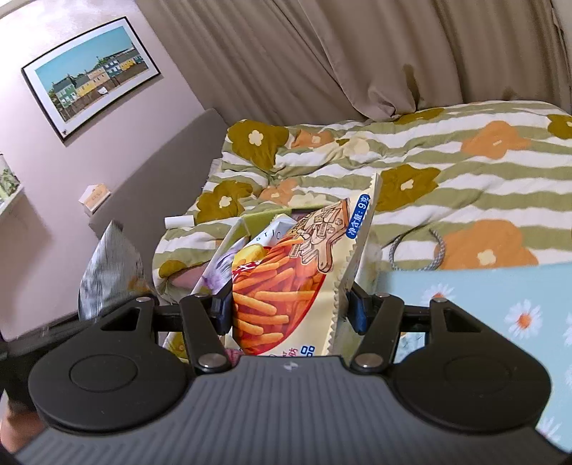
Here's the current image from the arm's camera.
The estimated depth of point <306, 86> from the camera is 53.0 inches.
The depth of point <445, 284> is 13.6 inches.
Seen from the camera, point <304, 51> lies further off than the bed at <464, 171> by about 18.8 inches.
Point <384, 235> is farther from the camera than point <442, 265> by 5.8 inches.
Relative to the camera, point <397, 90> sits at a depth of 43.6 inches.
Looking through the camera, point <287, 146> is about 48.7 inches away.
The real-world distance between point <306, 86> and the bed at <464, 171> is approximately 39.2 inches.
